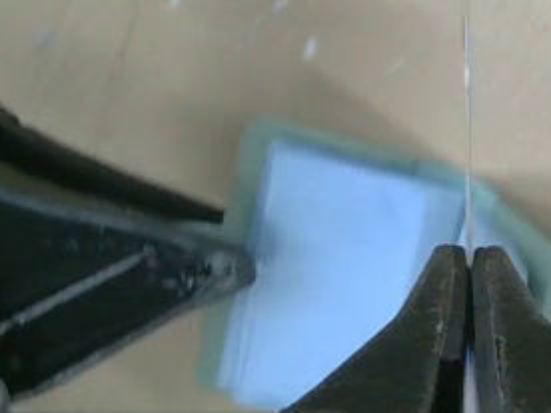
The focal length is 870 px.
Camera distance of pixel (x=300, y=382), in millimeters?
about 306 millimeters
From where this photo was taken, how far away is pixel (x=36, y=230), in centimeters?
about 26.7 centimeters
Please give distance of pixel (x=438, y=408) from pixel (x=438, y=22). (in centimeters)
about 22.5 centimeters
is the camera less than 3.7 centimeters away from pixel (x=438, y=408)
no
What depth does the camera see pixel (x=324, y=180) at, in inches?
about 11.1 inches
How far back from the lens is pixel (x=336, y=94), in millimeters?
about 317 millimeters
